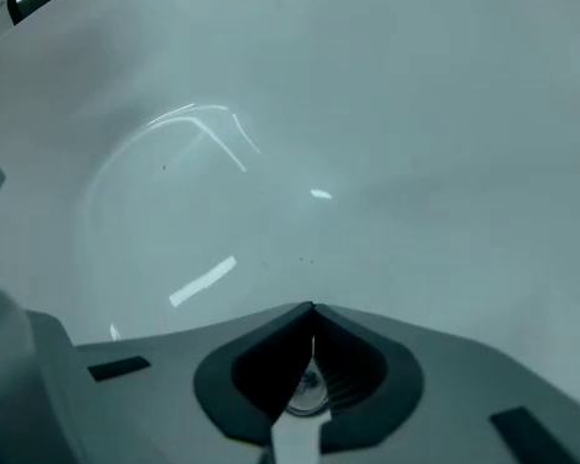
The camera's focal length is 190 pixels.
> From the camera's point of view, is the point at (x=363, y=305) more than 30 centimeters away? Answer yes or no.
no
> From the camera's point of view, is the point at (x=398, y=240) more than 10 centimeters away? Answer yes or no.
yes
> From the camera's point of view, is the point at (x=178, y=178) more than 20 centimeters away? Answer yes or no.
yes
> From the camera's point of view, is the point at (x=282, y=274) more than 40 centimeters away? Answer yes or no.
no
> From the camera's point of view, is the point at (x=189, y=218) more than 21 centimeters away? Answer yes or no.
yes
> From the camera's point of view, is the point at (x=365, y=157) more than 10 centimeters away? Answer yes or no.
yes
